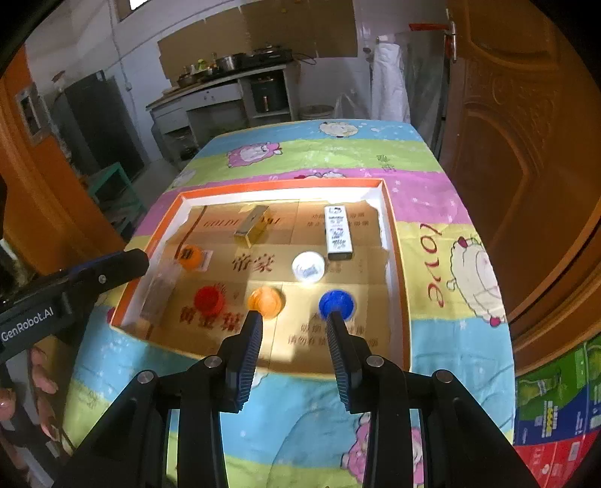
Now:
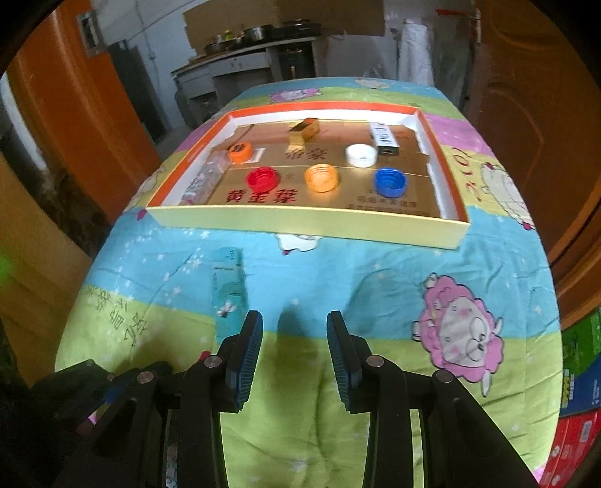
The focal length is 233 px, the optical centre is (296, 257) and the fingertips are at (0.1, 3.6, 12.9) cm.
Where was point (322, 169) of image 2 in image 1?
[265, 291]
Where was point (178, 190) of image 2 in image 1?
[135, 306]
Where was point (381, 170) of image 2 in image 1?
[327, 292]
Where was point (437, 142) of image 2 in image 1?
[397, 231]
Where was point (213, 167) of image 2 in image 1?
[164, 281]
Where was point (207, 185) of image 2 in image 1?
[160, 302]
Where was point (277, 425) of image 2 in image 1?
out of view
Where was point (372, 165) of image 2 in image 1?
[320, 278]
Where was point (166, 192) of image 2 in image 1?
[125, 308]
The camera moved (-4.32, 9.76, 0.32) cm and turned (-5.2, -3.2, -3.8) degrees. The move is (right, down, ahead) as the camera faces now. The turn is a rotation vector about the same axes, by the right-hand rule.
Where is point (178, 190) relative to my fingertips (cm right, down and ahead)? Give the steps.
Match in image 1: (135, 306)
Lens distortion: too large to triangulate
Depth by eye ≈ 24.6 cm
Right of the camera ≈ -14.2 cm
Down from the camera ≈ -8.1 cm
From the fingertips = (right, down, depth) - fingertips = (-14.2, -8.1, 24.6) - (0.1, 3.6, 12.9) = (-14.3, -11.7, 11.7) cm
Between the fingers? no
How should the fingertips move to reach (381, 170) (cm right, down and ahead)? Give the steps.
Match in image 1: (327, 292)
Lens distortion: too large to triangulate
Depth by eye ≈ 19.5 cm
Right of the camera ≈ 7.9 cm
Down from the camera ≈ -8.1 cm
From the fingertips = (right, down, depth) - fingertips = (7.9, -8.1, 19.5) - (0.1, 3.6, 12.9) = (7.8, -11.7, 6.6) cm
Between the fingers? no
